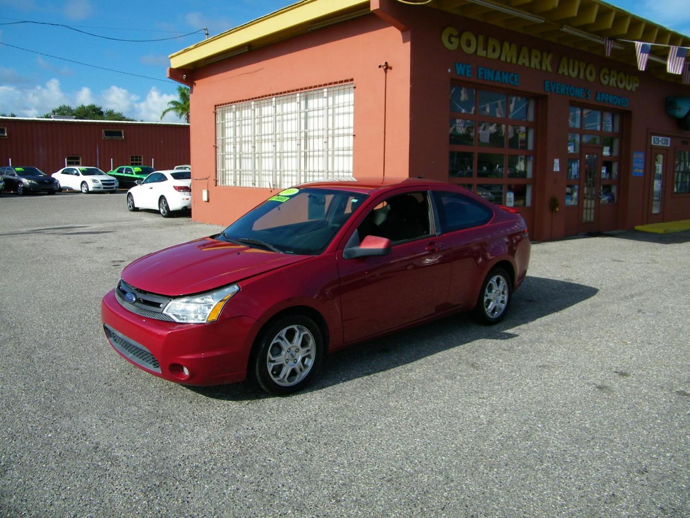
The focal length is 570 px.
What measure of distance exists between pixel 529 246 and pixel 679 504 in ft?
13.0

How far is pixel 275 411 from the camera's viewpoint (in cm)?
399

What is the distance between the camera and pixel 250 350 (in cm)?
400

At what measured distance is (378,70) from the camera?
9.94 metres

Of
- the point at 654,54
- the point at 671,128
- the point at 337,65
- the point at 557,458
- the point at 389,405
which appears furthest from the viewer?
the point at 671,128

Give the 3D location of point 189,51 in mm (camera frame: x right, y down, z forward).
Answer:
(-3884, -5205, 14312)

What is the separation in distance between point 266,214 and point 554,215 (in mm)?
8999

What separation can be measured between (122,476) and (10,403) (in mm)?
1476

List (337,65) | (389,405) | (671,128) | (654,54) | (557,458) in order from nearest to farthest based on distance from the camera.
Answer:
(557,458) < (389,405) < (337,65) < (654,54) < (671,128)

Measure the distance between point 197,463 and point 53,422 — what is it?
3.89ft

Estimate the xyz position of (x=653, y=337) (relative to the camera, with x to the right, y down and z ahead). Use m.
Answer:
(3.11, 0.79, 5.75)

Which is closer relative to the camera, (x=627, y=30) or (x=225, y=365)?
(x=225, y=365)

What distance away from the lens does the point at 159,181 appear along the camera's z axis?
1784 centimetres

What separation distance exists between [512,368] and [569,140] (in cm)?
979

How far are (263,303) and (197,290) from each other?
1.53ft

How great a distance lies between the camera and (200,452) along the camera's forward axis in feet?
11.3

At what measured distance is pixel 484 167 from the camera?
1129cm

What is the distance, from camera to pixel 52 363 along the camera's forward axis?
16.0 ft

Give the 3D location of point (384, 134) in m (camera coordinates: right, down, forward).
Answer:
(0.69, -2.17, 9.95)

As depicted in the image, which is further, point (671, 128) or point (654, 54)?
point (671, 128)

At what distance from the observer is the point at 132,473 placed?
10.5 feet

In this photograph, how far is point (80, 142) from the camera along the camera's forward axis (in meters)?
38.9

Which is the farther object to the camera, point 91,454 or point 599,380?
point 599,380
